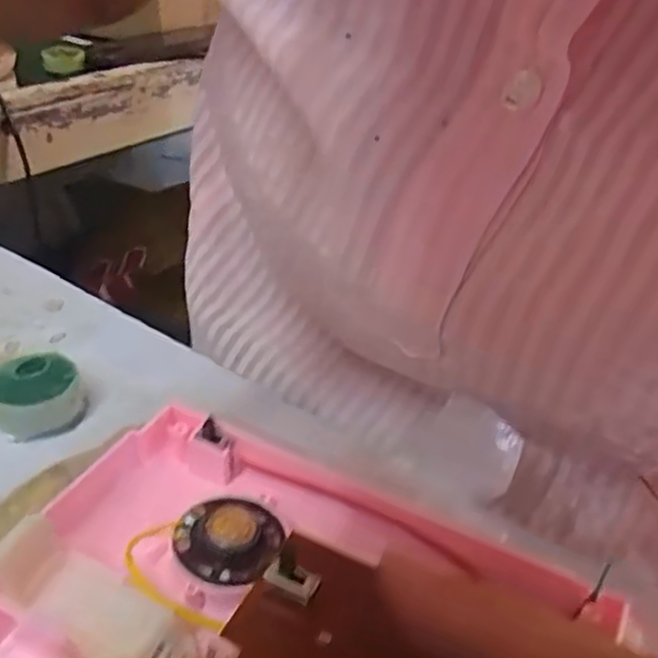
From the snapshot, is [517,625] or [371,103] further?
[371,103]

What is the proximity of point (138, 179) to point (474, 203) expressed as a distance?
2.832 feet

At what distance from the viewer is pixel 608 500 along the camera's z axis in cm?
28.0

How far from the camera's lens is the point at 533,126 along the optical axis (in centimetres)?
20.0

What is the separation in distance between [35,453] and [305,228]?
0.12m

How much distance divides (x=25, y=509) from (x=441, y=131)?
15.0 cm

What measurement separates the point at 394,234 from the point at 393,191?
0.01 metres

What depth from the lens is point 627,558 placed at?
0.28 meters

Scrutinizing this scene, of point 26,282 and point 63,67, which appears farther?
point 63,67

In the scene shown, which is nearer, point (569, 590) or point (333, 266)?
point (569, 590)

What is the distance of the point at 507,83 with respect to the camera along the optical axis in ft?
0.67

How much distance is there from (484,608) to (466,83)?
0.473 feet

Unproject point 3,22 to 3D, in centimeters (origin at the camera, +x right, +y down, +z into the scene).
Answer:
(-16.1, -15.1, 35.9)

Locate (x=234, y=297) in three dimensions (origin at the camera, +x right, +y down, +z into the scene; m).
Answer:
(-0.045, -0.015, 0.338)

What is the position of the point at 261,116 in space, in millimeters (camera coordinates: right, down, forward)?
(-24, -74, 256)

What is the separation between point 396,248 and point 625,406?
80 millimetres

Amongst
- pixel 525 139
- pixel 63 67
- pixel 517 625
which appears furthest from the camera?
pixel 63 67

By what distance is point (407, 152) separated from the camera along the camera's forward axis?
210 mm

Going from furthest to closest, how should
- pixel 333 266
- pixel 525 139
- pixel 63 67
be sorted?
1. pixel 63 67
2. pixel 333 266
3. pixel 525 139

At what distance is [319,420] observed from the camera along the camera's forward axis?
0.27 metres

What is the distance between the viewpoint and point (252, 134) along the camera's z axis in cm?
25.9

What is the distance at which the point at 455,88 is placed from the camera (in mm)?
211

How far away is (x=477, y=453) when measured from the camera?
0.21 meters
